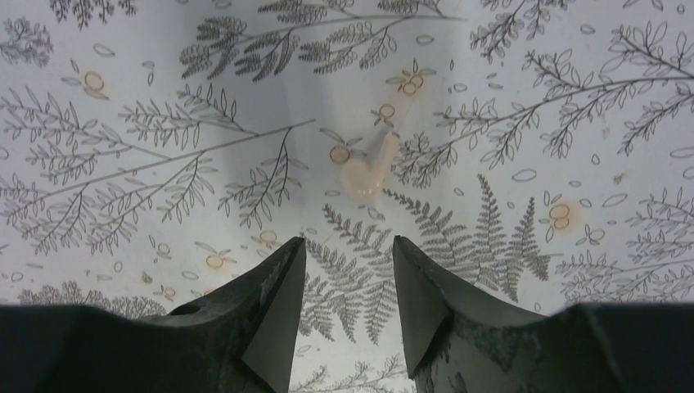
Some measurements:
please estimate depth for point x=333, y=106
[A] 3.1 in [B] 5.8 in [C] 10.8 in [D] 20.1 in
[B] 5.8 in
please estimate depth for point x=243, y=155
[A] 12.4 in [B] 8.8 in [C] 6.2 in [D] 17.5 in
[C] 6.2 in
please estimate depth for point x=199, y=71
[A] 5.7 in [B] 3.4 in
[A] 5.7 in
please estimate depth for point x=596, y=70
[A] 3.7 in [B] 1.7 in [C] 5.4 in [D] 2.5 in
[C] 5.4 in
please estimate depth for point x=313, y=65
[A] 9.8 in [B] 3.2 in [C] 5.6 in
[C] 5.6 in
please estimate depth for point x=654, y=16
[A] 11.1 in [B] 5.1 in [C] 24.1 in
[B] 5.1 in
